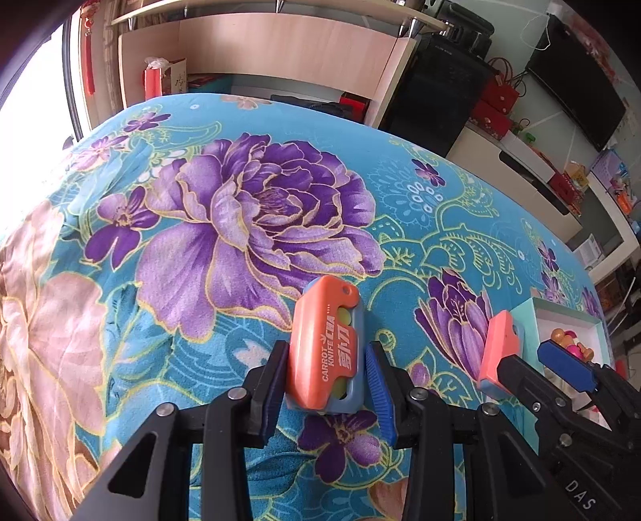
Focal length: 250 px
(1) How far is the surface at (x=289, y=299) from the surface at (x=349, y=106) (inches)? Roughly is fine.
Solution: Just about 51 in.
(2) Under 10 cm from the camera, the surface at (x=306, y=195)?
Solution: nope
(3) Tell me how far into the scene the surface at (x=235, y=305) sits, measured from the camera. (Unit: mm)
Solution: Close to 133 mm.
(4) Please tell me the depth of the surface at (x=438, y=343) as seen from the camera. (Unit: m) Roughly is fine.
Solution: Estimated at 0.15 m.
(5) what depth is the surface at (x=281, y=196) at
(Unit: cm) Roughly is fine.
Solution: Looks like 18 cm.
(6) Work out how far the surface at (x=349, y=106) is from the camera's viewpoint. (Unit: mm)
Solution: It's 1039 mm away.
